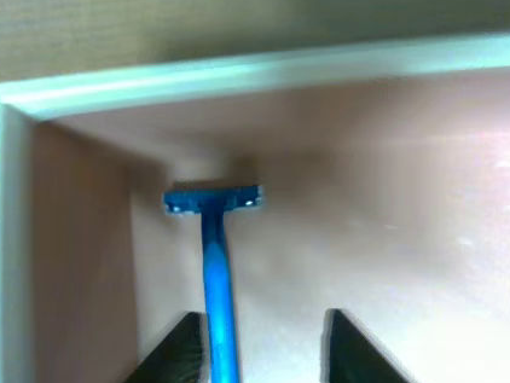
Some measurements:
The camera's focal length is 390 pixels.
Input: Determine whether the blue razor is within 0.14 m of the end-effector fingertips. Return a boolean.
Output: True
